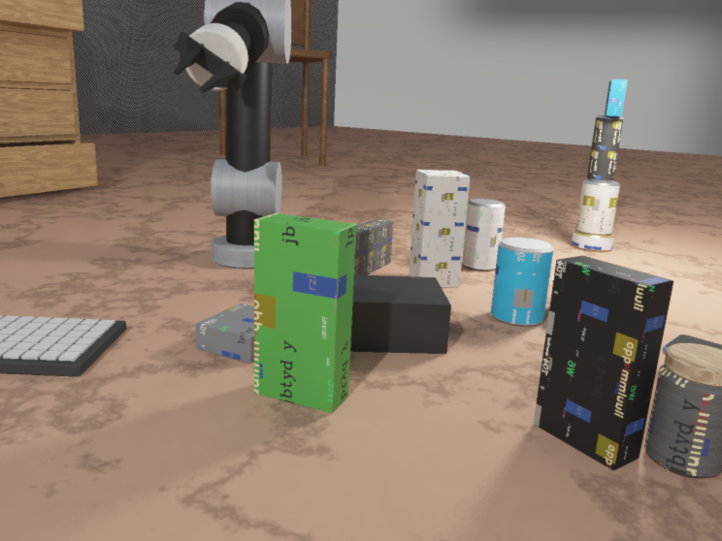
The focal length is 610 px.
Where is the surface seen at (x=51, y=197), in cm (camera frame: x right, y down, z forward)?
(-80.4, -19.1, 158.1)

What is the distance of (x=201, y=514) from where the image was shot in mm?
434

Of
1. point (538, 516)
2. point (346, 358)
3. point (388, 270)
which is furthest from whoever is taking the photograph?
point (388, 270)

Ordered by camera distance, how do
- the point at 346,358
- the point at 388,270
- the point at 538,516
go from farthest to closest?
the point at 388,270 > the point at 346,358 > the point at 538,516

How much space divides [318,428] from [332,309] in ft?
0.357

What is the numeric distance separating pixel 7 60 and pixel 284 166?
115.1 centimetres

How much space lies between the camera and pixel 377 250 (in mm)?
1051

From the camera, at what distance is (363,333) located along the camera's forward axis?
2.344 ft

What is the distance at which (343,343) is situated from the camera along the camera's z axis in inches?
22.72

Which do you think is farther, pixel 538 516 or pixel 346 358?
pixel 346 358

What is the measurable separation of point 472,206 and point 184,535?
787 mm

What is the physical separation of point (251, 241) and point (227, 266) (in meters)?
0.059

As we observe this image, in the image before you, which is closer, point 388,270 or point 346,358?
point 346,358

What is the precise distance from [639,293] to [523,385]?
0.219m

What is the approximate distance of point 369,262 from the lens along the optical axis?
1.030 metres

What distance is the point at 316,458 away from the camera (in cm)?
50.8

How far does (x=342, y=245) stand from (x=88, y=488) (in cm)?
27.6

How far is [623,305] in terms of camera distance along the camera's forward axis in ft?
1.584

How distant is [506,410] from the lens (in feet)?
1.972

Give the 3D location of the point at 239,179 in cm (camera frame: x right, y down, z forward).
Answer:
(-20.2, -15.1, 100.7)

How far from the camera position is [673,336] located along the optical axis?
0.820 m

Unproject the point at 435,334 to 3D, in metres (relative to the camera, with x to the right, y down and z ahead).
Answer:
(0.088, 0.076, 0.719)
